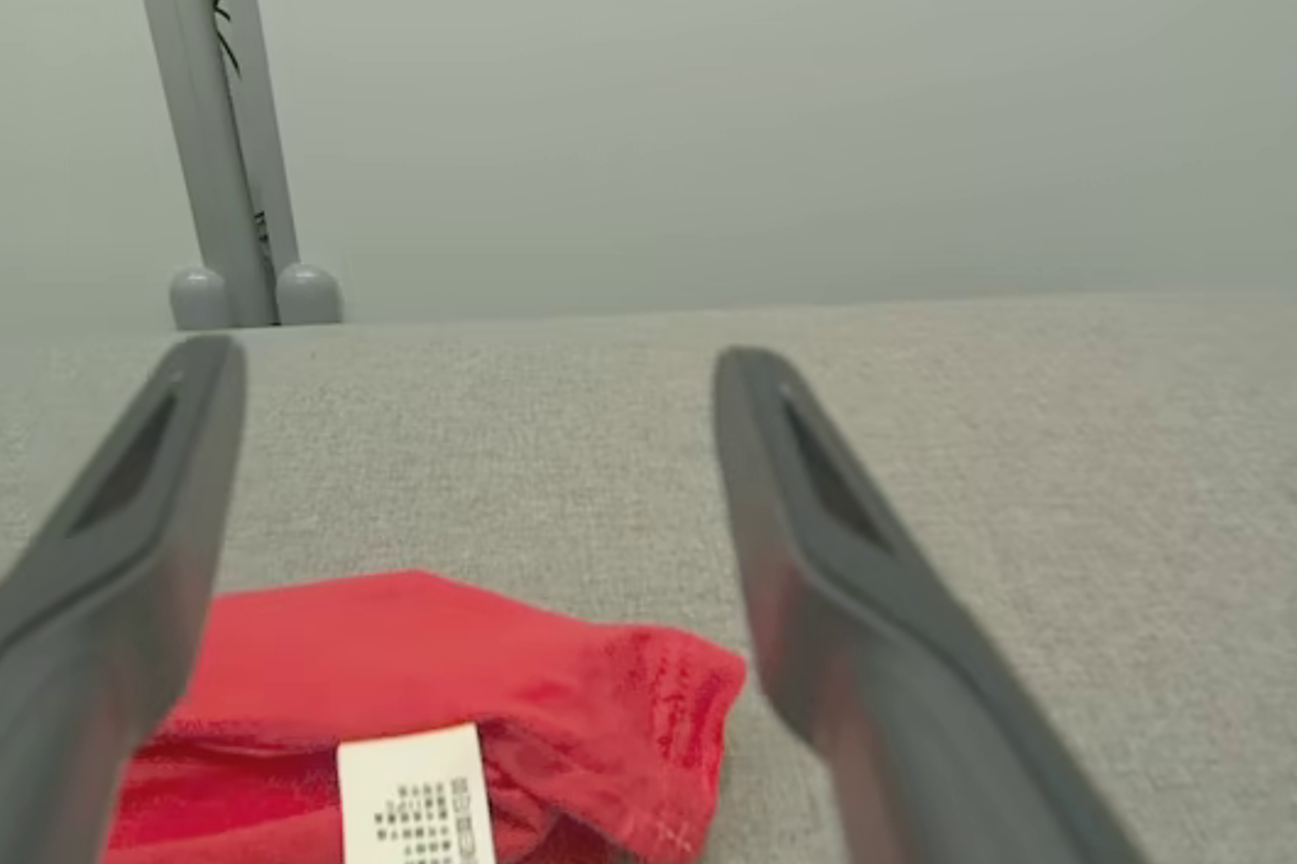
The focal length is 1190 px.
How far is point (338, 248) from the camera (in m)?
0.759
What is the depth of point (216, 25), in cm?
69.8
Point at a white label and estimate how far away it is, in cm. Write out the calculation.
Pixel: (407, 779)
Edges: (342, 833), (488, 812)
Apparent size = sqrt((488 - 342)**2 + (833 - 812)**2) = 148 px
Actual size ~ 2.5 cm
Distance = focal length * actual size / apparent size = 1190 * 2.5 / 148 = 20.1 cm
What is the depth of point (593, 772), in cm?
21.6
